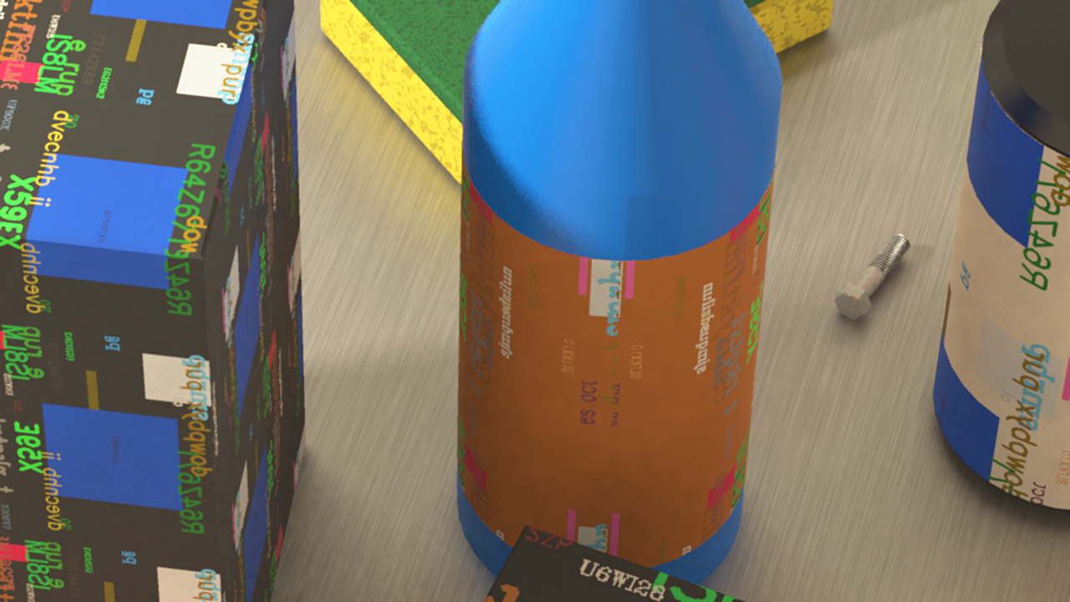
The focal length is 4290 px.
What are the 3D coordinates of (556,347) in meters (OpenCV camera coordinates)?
(0.004, 0.010, 0.900)

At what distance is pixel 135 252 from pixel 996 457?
254mm

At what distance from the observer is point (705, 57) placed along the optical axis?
0.856 meters

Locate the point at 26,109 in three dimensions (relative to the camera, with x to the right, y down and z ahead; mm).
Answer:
(-98, -37, 827)

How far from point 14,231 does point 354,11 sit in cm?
26.6

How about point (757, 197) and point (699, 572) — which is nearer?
point (757, 197)

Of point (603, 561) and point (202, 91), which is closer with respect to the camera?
point (202, 91)

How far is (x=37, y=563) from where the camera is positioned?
0.881 m

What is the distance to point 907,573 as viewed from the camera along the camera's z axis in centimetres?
97.4

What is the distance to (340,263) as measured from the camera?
3.388ft

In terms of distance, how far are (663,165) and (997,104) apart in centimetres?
9.0

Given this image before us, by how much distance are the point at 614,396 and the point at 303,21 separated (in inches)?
8.45

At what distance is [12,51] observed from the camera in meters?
0.838

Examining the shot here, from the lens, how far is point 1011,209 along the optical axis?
923 millimetres

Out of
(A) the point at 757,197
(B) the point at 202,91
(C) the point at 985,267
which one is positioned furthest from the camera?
(C) the point at 985,267

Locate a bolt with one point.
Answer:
(870, 279)

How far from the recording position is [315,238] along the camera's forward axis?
1.038 metres

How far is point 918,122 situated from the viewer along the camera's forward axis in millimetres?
1068
